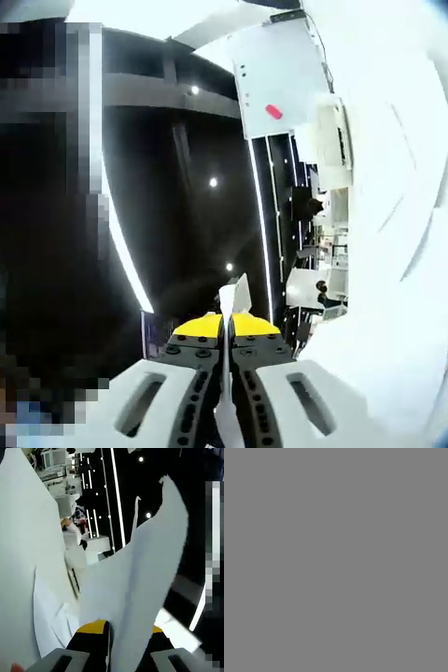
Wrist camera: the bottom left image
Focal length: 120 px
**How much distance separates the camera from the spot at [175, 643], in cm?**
211.6

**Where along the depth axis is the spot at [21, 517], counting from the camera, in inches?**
6.7

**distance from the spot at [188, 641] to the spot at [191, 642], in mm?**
74

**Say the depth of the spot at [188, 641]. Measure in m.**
2.052

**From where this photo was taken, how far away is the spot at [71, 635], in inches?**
12.0

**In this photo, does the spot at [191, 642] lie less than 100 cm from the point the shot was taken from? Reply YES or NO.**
NO.

